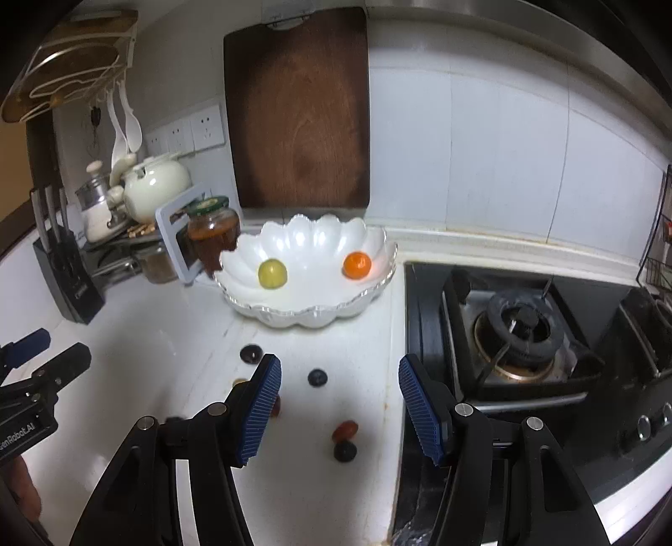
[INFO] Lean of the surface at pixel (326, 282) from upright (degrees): 89
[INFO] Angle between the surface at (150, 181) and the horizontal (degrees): 78
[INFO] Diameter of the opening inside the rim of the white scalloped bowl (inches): 11
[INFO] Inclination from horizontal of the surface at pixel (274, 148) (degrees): 89
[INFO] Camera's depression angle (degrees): 34
